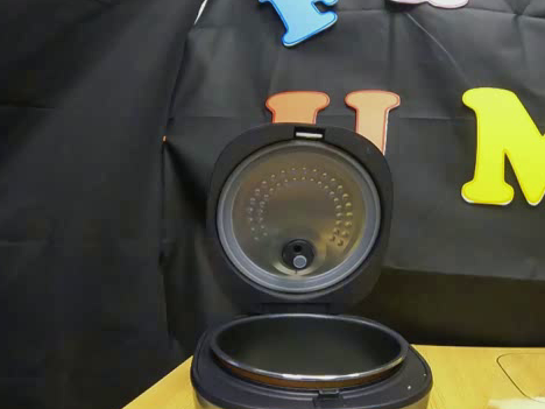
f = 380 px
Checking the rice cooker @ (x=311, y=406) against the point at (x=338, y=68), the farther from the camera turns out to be the point at (x=338, y=68).
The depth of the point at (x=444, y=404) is 388 mm.
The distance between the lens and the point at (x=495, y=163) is 623 mm.
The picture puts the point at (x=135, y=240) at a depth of 830 mm.
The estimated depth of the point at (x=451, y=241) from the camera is 644 mm.
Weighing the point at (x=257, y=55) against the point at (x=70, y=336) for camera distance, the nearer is the point at (x=70, y=336).
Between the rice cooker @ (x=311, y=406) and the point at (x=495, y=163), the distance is 634 mm.
